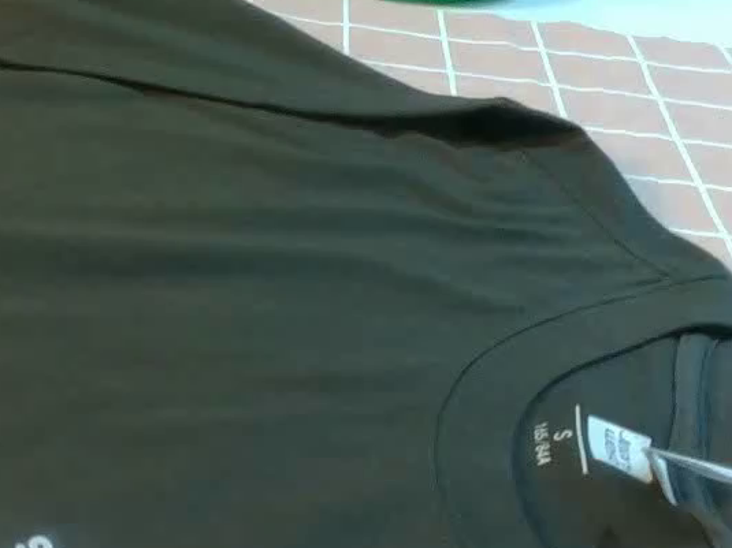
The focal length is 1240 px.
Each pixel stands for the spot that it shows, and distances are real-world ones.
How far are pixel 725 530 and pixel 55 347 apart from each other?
19.8cm

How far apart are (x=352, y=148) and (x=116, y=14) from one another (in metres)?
0.139

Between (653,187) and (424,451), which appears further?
(653,187)

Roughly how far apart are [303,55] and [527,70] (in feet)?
0.368

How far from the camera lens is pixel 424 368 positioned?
39.1 cm

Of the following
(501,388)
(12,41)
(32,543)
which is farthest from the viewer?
(12,41)

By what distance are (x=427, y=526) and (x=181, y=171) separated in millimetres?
189

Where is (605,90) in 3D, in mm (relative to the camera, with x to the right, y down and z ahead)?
(111, -85, 595)

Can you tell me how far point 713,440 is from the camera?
386 millimetres

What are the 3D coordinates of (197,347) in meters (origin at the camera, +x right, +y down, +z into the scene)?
(-0.052, 0.023, 0.380)

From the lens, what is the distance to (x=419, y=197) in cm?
48.0

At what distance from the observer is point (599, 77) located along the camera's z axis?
1.987 feet

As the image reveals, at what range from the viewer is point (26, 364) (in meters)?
0.361

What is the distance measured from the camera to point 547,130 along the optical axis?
53.1cm

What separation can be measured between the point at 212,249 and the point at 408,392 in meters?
0.089

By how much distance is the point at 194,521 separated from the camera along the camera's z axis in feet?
1.053

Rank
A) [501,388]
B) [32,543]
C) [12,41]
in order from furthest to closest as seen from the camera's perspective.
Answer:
[12,41] → [501,388] → [32,543]

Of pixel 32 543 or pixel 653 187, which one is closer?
pixel 32 543

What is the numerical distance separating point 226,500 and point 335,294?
0.346ft

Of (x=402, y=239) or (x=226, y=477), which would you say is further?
(x=402, y=239)

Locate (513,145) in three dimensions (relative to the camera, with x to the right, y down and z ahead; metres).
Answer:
(0.061, -0.053, 0.527)

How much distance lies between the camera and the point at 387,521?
1.094ft

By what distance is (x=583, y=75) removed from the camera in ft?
1.977
